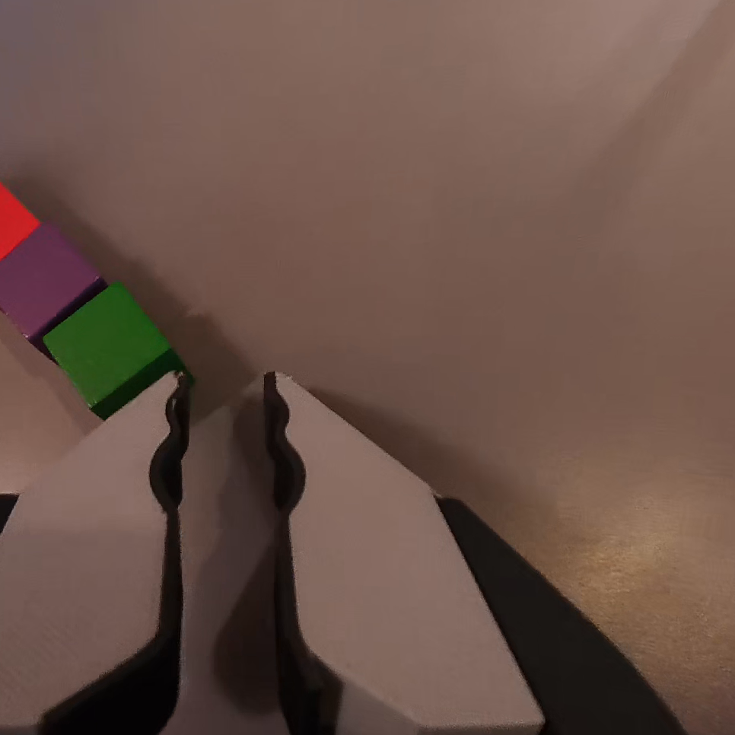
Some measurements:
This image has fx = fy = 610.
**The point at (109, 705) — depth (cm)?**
5.8 centimetres

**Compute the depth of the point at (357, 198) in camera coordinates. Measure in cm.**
18.7 centimetres

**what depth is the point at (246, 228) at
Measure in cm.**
18.3 centimetres

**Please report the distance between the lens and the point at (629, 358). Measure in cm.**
16.9 centimetres

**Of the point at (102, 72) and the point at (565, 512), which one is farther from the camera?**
the point at (102, 72)

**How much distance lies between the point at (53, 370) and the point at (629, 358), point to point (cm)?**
15.3 centimetres

